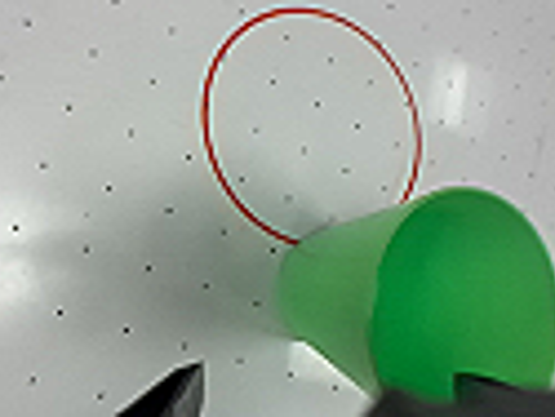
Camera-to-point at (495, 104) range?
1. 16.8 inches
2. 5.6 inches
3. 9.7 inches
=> 3
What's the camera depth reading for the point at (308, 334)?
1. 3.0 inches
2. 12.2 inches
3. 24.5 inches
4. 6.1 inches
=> 4
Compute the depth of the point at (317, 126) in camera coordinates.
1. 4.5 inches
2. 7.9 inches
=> 2
